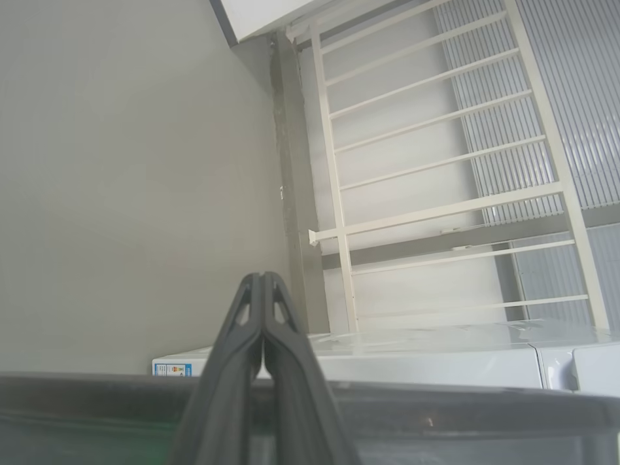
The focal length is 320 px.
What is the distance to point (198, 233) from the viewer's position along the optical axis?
0.82m

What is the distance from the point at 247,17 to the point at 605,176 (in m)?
1.28

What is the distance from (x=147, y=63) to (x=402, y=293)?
1.13 metres

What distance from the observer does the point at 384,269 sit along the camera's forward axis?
1.27 metres

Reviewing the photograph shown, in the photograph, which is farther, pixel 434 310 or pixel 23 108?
pixel 434 310

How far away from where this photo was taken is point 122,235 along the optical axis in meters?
0.63

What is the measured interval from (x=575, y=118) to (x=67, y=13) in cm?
148.3

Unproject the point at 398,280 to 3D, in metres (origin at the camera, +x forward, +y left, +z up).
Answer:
(1.262, -0.332, -0.182)

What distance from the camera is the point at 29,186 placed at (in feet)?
1.58

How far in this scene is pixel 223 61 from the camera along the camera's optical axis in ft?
3.66

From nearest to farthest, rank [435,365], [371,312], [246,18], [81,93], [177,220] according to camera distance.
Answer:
[435,365]
[81,93]
[177,220]
[246,18]
[371,312]

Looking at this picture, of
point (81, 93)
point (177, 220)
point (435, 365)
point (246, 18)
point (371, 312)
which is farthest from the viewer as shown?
point (371, 312)

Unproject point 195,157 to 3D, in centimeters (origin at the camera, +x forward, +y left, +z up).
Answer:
(87.0, 32.2, 21.1)

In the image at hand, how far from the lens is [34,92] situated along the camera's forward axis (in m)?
0.51

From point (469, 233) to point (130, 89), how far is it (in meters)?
1.14

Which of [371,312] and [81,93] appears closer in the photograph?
[81,93]

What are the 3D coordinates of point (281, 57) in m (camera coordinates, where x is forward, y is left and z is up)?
(1.358, 0.122, 0.762)

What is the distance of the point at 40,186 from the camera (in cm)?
50.0

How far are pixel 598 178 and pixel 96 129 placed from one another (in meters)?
1.44

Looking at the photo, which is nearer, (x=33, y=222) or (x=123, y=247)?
(x=33, y=222)

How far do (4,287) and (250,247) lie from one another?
2.171 feet

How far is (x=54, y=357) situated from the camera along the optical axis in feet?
1.55

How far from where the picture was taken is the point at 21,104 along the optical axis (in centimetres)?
49.1
